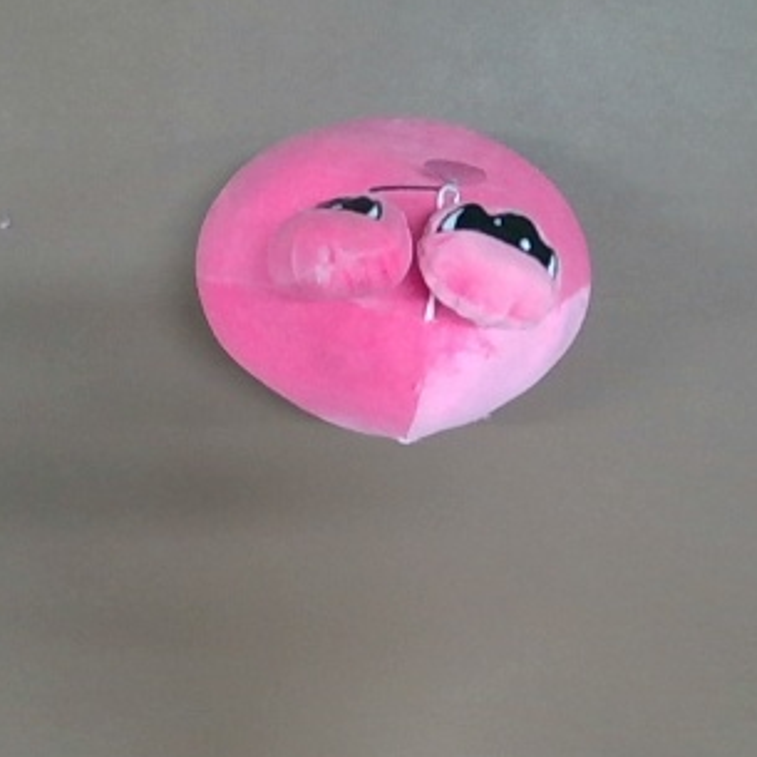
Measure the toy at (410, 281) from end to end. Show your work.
Actual span ≈ 17.3 cm
Edges: (226, 189), (559, 356)
Span in pixels = √((559 - 226)² + (356 - 189)²) = 373 px
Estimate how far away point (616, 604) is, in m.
0.594
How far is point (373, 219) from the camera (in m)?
0.356
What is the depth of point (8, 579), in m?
0.602
